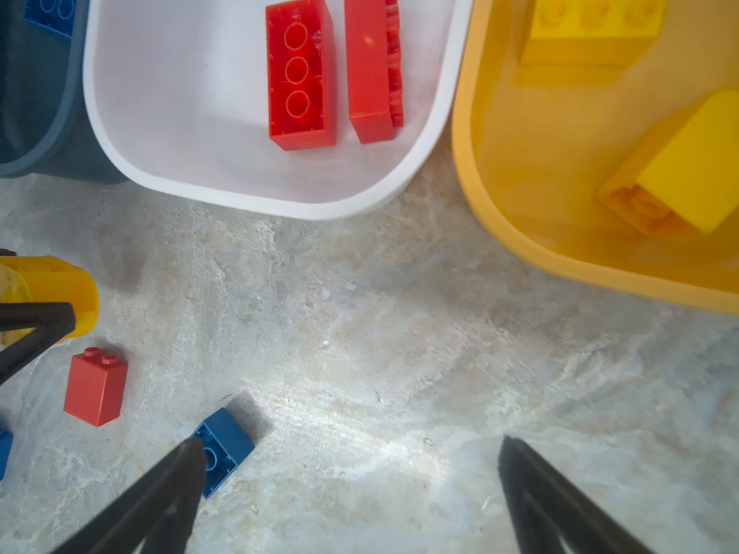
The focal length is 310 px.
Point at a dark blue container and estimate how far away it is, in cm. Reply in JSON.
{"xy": [9, 119], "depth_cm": 23.0}
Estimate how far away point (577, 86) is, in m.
0.151
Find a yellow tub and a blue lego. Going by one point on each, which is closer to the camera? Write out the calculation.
Yellow tub: pixel (547, 126), depth ≈ 15.5 cm
Blue lego: pixel (228, 445), depth ≈ 18.2 cm
Comparison: 15.5 < 18.2
Closer: yellow tub
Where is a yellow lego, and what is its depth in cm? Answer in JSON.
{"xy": [575, 31], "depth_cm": 13.4}
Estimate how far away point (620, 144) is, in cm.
14.8
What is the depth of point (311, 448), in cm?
19.1
